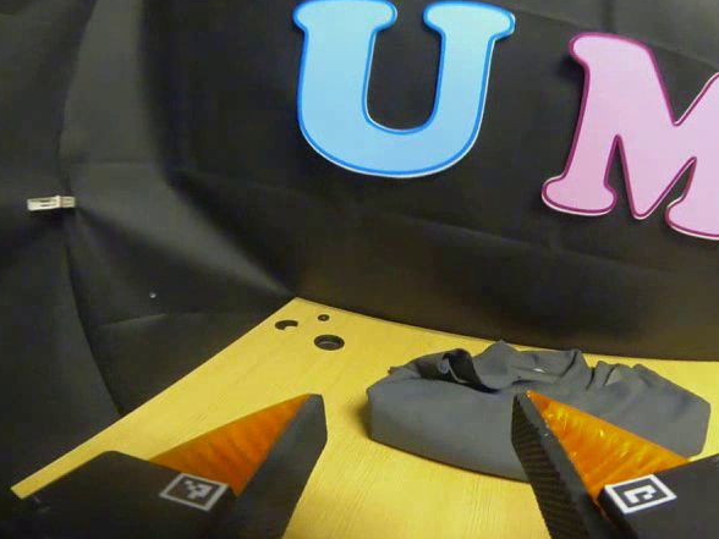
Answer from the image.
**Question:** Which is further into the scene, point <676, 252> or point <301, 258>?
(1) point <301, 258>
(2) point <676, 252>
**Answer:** 1

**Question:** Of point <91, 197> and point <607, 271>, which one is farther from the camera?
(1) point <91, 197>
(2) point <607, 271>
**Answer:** 1

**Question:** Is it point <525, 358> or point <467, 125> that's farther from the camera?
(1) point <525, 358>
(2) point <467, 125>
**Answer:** 1

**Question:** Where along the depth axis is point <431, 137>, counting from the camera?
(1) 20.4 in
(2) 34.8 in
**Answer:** 1

